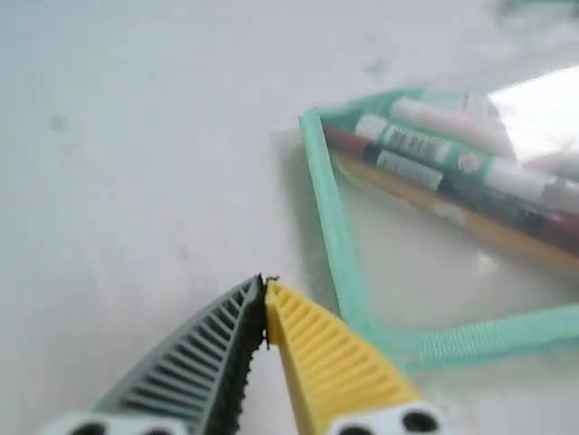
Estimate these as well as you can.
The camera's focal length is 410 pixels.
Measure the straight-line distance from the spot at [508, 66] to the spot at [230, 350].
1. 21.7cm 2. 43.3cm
1
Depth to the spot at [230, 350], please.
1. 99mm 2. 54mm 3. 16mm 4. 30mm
1
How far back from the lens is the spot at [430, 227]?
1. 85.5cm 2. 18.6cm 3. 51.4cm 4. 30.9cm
2
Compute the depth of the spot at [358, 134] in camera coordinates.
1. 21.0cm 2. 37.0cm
1
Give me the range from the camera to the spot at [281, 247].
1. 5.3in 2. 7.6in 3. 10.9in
2
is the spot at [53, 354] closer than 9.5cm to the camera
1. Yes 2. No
2
